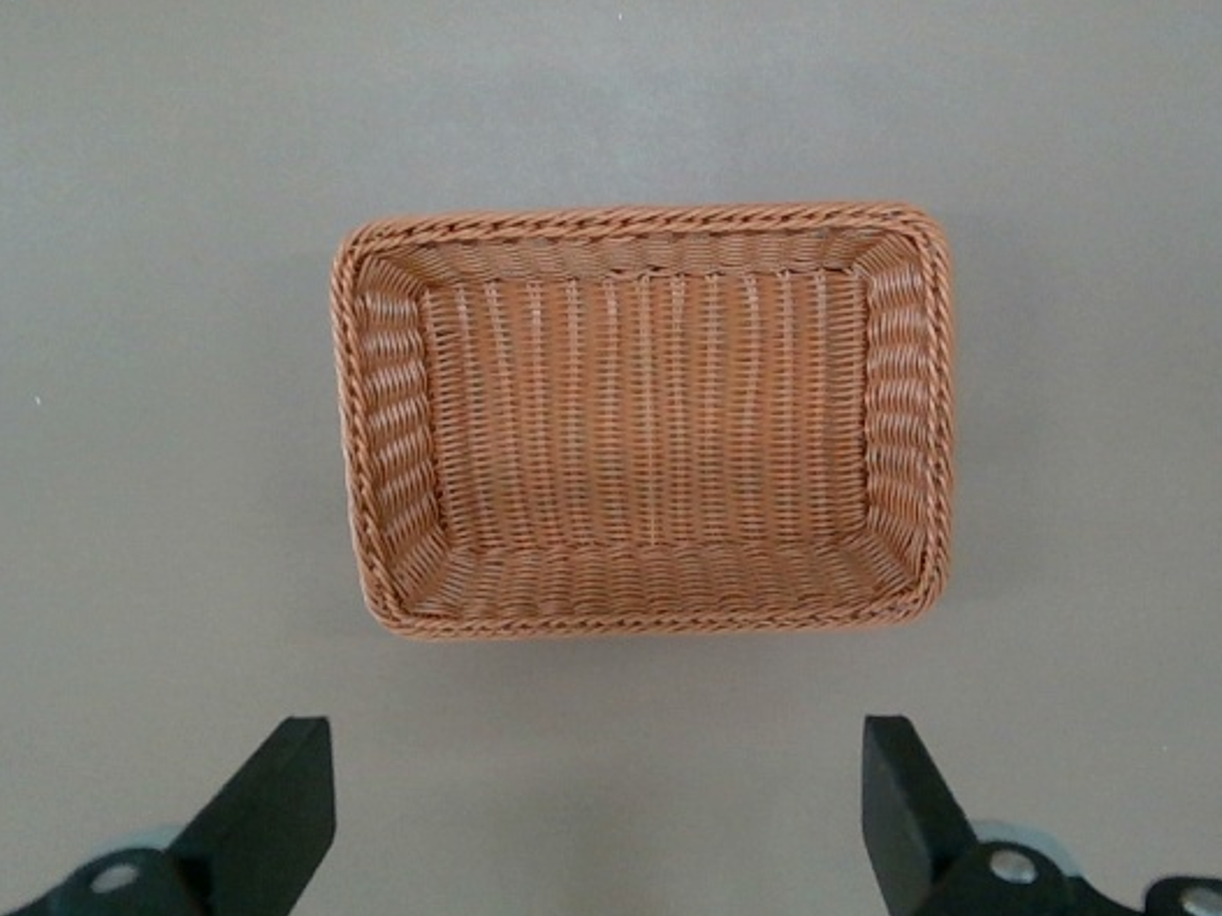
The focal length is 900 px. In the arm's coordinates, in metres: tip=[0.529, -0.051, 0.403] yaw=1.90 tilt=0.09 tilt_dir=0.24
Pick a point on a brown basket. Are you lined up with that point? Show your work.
Brown basket: pixel (631, 420)
Going straight down, the gripper lands at: (645, 379)
Offset right in the picture ~ -0.009 m
Offset up in the picture ~ -0.026 m
Picture right, in the arm's axes = (cos(yaw), sin(yaw)) = (cos(1.90), sin(1.90)) = (-0.323, 0.946)
Picture up, in the arm's axes = (-sin(yaw), cos(yaw)) = (-0.946, -0.323)
Move = offset right * picture right + offset up * picture up = -0.009 * (-0.323, 0.946) + (-0.026) * (-0.946, -0.323) = (0.028, 0.000) m
Target = tip + move = (0.529, -0.051) + (0.028, 0.000) = (0.557, -0.051) m
Distance to move = sqrt(0.028**2 + 0.000**2) = 0.028 m
Lined up (within 0.02 m)? 0.028 >= 0.02, so no
